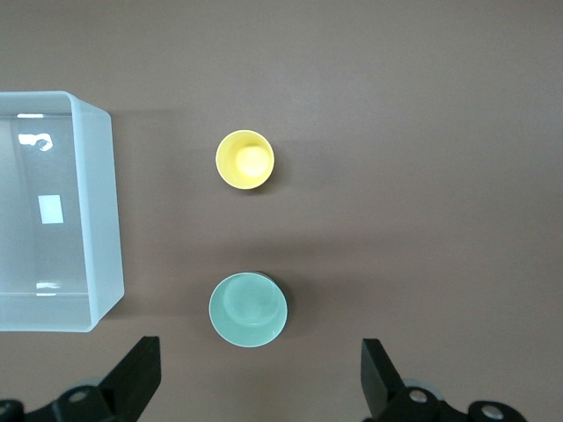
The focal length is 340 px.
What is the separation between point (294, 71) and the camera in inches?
20.08

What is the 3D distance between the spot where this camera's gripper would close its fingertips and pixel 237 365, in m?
0.470

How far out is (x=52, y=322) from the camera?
19.18 inches

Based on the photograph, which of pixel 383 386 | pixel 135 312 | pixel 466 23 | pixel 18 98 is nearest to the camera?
pixel 383 386

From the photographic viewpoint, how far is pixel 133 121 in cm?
52.9

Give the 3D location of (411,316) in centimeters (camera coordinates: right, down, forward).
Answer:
(21.0, 16.9, 56.1)

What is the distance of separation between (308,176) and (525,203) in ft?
1.121

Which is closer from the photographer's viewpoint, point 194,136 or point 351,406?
point 194,136

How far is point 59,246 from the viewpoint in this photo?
0.564 metres

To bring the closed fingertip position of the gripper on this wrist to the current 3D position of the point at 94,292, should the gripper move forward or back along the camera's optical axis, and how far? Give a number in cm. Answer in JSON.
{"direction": "forward", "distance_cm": 31.1}

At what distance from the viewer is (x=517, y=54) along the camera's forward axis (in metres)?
0.496

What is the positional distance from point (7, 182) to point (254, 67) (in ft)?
1.445

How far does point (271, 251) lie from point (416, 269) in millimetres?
236

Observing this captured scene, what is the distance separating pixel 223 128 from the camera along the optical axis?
1.727 ft

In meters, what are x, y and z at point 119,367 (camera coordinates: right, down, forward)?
(-0.059, 0.055, 0.121)

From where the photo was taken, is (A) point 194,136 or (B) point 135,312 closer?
(A) point 194,136

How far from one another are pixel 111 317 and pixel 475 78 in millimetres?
698

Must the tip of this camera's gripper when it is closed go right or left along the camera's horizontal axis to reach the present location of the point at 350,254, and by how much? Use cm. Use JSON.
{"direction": "right", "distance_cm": 11.7}

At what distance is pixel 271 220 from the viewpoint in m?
0.545

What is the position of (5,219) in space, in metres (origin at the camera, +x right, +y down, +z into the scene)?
(-0.460, 0.007, 0.558)

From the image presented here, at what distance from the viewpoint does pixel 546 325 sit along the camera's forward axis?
21.86 inches

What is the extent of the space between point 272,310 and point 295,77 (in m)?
0.372

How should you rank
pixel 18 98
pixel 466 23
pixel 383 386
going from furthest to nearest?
1. pixel 466 23
2. pixel 18 98
3. pixel 383 386

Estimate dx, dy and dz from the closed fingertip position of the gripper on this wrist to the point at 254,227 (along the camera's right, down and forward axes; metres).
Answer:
(-0.037, -0.042, 0.384)

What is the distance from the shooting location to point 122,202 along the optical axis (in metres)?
0.549

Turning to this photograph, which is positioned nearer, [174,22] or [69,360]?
[174,22]

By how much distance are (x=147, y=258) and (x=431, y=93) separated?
1.694 feet
